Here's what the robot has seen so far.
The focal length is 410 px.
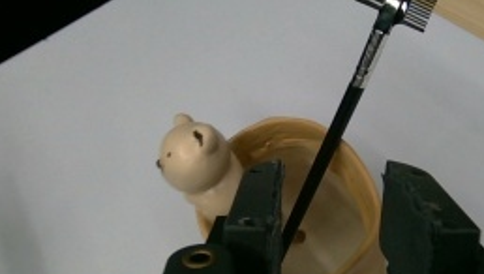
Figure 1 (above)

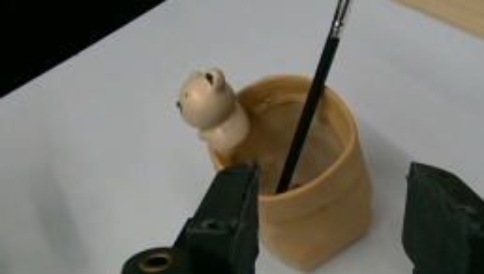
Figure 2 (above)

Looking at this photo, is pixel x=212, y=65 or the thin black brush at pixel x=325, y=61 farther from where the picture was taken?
pixel x=212, y=65

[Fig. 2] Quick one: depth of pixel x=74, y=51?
56.1 centimeters

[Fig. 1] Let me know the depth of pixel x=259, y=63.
31.1 centimeters

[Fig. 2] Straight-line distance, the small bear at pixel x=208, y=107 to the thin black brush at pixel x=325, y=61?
5.7 centimeters

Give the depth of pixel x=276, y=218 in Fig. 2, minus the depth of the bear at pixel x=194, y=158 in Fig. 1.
2.9 centimeters

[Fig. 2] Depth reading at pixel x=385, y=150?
24.9 centimeters

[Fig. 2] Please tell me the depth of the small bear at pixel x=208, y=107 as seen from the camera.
18.6 centimeters

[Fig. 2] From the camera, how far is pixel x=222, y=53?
38.4 centimeters

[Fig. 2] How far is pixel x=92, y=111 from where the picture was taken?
39.5 centimeters

